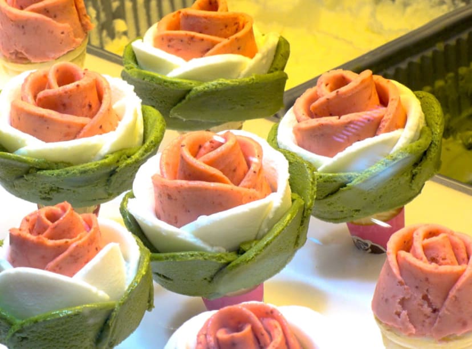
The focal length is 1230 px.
From the viewpoint of this photo, the white ice cream petal seen at [218, 222] is 56.8 cm away.
Measured from the camera, the pink cone wrapper seen at [235, 298] is 62.3 cm away.
From the lens, the ice cream scoop seen at [226, 231] is about 57.3 cm away.
The distance of the spot at pixel [356, 120] from the ice cream scoop seen at [226, 231] is about 9.9 cm.
The pink cone wrapper seen at [235, 298] and the white ice cream petal seen at [218, 222] are 6.9 cm apart.
From the viewpoint of this photo, the strawberry ice cream seen at [208, 175] is 57.1 cm away.
